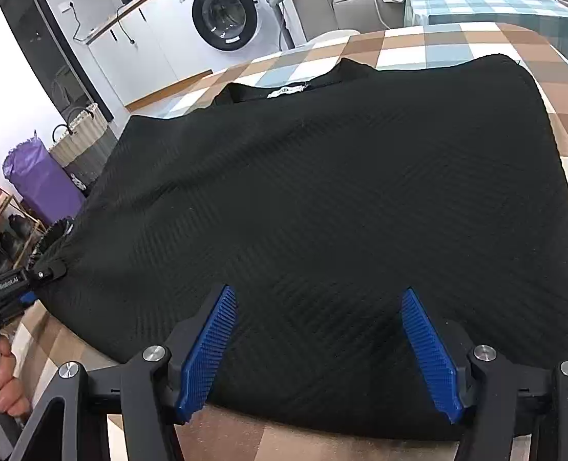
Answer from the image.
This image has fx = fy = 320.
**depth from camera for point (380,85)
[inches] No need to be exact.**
11 inches

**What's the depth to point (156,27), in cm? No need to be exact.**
188 centimeters

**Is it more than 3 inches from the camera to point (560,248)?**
Yes

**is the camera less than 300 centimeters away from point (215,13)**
Yes

